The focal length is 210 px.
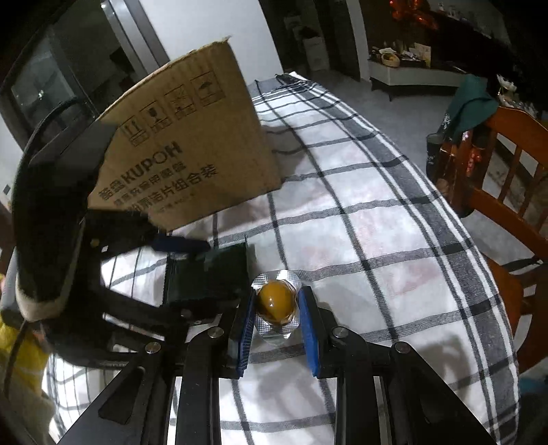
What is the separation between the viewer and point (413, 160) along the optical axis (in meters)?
1.097

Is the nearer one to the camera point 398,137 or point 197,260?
point 197,260

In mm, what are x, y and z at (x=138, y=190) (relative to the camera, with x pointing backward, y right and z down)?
(-162, -128, -42)

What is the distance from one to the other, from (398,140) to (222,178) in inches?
59.95

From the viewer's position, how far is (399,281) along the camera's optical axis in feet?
0.426

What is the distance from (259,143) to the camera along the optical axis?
15.9 cm

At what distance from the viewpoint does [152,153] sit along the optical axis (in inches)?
5.42

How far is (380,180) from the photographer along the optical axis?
181mm

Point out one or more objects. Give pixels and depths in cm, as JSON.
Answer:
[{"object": "brown printed cardboard box", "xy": [185, 164], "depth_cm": 15.7}, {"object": "foil-backed amber blister snack", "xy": [275, 301], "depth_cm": 11.7}]

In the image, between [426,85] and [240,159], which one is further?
[426,85]

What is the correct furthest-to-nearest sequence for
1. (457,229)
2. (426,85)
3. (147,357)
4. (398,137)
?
(426,85) > (398,137) > (457,229) > (147,357)

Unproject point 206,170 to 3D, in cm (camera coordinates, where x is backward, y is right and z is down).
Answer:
(-16.8, -6.1, -5.6)

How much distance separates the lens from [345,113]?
0.259 meters

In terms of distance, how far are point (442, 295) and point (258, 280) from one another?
133 mm

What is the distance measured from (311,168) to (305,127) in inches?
3.58

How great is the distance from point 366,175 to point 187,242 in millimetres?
181

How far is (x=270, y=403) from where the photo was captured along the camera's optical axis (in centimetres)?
10.9

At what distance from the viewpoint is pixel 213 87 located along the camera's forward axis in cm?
11.1
